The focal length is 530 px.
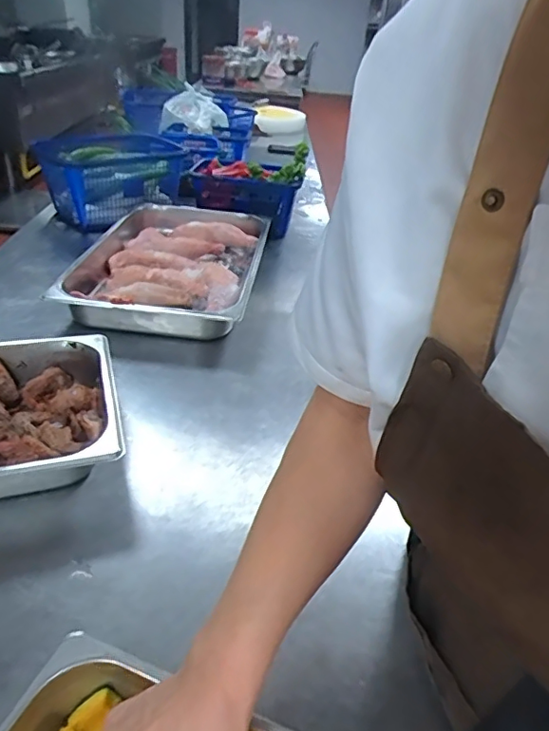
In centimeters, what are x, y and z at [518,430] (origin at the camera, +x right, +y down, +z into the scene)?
(9.2, 2.5, 20.3)

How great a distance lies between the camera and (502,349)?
0.232m

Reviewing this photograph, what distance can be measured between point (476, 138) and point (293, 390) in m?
0.573

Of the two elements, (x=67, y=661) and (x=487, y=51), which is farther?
(x=67, y=661)

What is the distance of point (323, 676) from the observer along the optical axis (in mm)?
444

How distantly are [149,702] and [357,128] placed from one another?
0.352 metres

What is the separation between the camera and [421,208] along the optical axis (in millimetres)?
244

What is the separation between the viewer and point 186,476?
2.073 feet

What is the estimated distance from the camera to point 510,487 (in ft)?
0.691

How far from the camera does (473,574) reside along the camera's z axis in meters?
0.252

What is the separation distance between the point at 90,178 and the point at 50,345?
590 mm

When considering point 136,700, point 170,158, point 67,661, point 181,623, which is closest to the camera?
point 136,700

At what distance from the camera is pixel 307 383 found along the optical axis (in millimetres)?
795

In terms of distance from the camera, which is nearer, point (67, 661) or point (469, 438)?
point (469, 438)

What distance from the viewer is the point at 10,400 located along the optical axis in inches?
27.17

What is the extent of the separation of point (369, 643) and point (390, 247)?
1.247 ft

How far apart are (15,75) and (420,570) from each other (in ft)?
8.680

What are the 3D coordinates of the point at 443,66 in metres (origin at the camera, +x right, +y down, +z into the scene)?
(0.073, -0.130, 0.233)

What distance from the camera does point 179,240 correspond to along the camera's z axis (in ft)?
3.687

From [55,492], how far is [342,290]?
42.9 cm

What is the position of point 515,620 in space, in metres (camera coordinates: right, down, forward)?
(0.109, 0.115, 0.242)

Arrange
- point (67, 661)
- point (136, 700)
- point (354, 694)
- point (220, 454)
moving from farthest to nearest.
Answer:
point (220, 454) → point (354, 694) → point (67, 661) → point (136, 700)

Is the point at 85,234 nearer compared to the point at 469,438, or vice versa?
the point at 469,438
